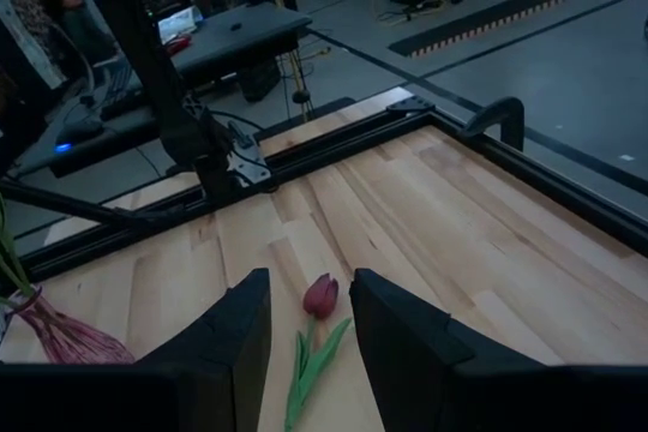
### Is the purple vase lost if only the left half of the frame is kept?
no

### Would at least one of these be false in the camera view: 'the purple vase is left of the gripper', 'the gripper is right of the purple vase'?
no

